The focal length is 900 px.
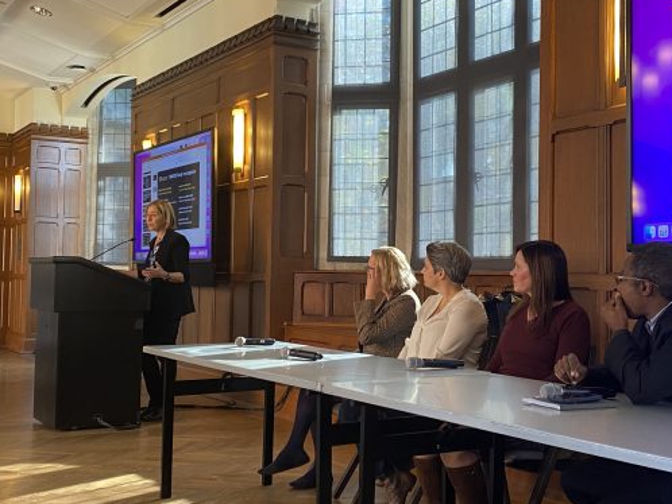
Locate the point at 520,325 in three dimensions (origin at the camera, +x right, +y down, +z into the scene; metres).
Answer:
(0.66, 0.26, 3.20)

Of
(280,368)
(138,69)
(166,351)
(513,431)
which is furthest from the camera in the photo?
(138,69)

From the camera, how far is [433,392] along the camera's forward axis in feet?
7.63

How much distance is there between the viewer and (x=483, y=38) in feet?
20.5

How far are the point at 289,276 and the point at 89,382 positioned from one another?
1698 mm

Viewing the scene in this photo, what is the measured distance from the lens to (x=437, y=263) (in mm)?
3478

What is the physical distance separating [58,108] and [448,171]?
666 cm

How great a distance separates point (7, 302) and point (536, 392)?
1089cm

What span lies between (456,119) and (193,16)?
2685 millimetres

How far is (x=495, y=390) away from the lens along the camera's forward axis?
2425 millimetres

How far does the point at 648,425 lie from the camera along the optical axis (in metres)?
1.89

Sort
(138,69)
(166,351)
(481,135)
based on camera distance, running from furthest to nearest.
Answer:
(138,69) > (481,135) > (166,351)

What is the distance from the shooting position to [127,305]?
5.58 m

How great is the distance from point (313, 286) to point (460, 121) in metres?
1.57

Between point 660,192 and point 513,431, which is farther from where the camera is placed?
point 660,192

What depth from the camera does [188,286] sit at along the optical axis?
19.9 feet

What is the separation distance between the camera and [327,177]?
7039mm

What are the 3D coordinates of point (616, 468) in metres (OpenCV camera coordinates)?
(0.75, 0.58, 2.39)

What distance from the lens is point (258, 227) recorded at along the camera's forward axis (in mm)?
6742

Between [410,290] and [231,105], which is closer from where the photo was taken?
[410,290]

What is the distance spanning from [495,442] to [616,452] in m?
1.01

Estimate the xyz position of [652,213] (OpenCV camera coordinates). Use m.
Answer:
(1.14, -0.14, 3.21)

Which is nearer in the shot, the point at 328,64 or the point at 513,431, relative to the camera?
the point at 513,431
